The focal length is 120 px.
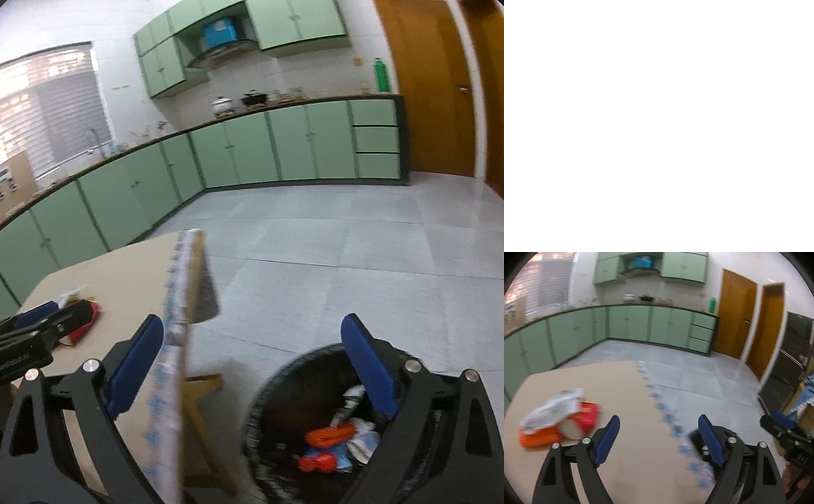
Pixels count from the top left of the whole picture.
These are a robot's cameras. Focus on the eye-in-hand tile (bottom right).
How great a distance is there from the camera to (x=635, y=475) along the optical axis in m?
0.137

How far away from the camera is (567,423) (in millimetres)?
144

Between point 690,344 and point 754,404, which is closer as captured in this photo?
point 754,404

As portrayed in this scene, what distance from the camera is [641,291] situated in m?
1.872

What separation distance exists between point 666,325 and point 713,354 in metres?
1.046

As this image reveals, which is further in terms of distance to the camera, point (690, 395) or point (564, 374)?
point (690, 395)

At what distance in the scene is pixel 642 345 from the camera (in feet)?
6.430

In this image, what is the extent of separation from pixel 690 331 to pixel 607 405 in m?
1.859

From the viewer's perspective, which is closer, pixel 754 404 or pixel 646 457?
pixel 646 457

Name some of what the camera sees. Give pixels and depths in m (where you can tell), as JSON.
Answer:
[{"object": "beige table", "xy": [624, 387], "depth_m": 0.294}, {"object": "dark glass cabinet", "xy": [794, 353]}]

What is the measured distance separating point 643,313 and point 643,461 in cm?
206.8

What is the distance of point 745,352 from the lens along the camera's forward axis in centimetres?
202.4

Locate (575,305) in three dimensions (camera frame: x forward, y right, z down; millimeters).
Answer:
(1398, -1540, -1434)

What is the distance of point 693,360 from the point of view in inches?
66.60

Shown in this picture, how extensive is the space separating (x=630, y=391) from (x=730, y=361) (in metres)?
2.196

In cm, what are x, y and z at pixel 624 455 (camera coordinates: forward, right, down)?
(16.1, -5.7, 11.6)

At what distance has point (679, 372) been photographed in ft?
4.483

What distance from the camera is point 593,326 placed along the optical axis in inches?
63.35
